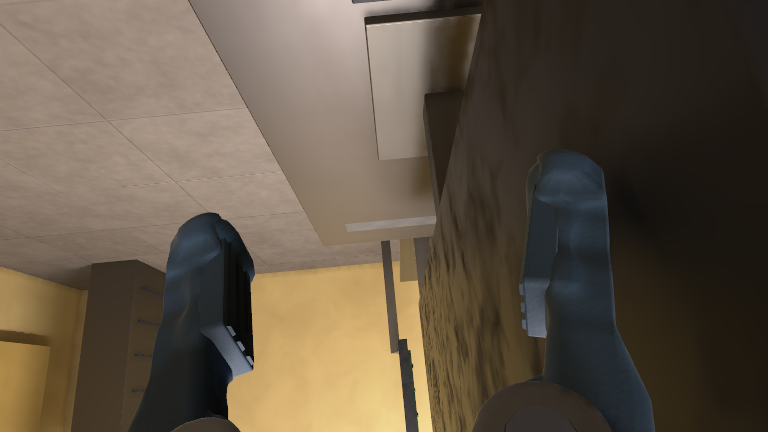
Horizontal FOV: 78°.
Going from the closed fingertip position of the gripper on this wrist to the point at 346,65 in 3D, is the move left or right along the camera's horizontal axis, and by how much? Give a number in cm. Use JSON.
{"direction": "left", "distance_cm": 4.2}

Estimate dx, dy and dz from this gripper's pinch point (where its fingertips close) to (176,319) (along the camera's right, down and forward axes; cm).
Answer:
(-4.2, 2.2, -2.5)

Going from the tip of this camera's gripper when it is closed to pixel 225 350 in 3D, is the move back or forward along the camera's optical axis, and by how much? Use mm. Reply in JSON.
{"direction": "back", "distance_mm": 27}

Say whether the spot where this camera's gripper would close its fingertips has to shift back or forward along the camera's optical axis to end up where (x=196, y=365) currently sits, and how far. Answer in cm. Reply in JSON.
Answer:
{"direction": "back", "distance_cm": 3.6}

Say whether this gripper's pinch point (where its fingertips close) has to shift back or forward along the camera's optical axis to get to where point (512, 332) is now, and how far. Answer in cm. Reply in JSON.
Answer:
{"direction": "forward", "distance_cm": 9.1}

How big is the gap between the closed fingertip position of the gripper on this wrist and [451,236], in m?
0.270

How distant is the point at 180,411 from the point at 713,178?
0.095 meters

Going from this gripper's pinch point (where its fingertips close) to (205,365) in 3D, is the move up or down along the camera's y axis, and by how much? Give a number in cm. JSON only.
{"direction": "down", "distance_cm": 2.8}

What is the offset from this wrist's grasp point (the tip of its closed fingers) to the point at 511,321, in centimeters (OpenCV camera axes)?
(5.9, 4.8, 9.1)

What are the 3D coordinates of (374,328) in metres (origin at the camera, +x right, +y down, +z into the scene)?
(-0.084, 1.000, 4.199)

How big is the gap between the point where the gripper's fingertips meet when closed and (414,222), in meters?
0.968

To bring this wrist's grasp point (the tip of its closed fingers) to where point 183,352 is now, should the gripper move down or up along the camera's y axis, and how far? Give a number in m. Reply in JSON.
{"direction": "down", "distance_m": 0.026}

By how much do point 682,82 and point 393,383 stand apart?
13.836ft

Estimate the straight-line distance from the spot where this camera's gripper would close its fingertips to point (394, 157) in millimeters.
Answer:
627

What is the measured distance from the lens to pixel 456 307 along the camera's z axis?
0.396 m

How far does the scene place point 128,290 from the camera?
11.699 ft

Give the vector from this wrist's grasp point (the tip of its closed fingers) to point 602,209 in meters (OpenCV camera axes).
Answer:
(0.045, -0.001, -0.029)

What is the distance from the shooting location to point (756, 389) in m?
0.070

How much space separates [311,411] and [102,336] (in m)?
1.722

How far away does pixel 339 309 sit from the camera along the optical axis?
4.266 m
